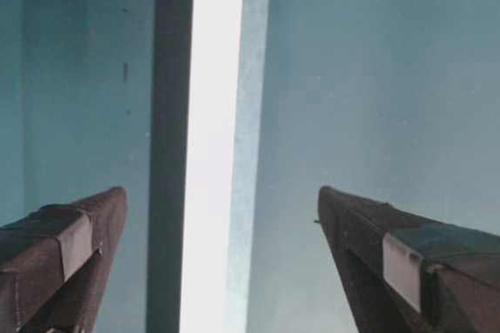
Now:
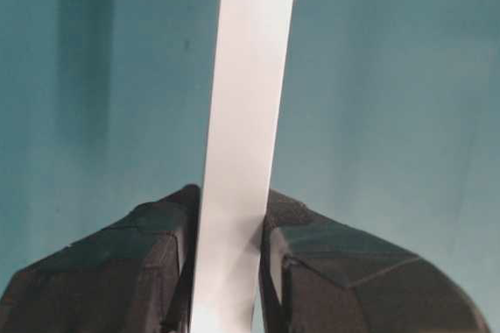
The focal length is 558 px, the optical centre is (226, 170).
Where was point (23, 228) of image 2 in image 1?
out of view
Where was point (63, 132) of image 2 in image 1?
out of view
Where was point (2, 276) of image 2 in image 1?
out of view
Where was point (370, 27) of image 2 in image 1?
[413, 6]
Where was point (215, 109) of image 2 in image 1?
moved
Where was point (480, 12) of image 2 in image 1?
out of view
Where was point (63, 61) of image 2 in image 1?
out of view
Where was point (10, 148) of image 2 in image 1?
out of view
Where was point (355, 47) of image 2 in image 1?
[389, 41]
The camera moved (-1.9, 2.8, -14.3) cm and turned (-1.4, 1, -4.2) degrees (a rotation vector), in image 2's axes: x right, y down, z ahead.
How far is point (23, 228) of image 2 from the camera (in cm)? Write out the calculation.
In image 1: out of view, so can't triangulate
Estimated depth: about 39.1 cm
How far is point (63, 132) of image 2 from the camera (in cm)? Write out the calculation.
In image 1: out of view, so can't triangulate
Estimated depth: about 37.6 cm
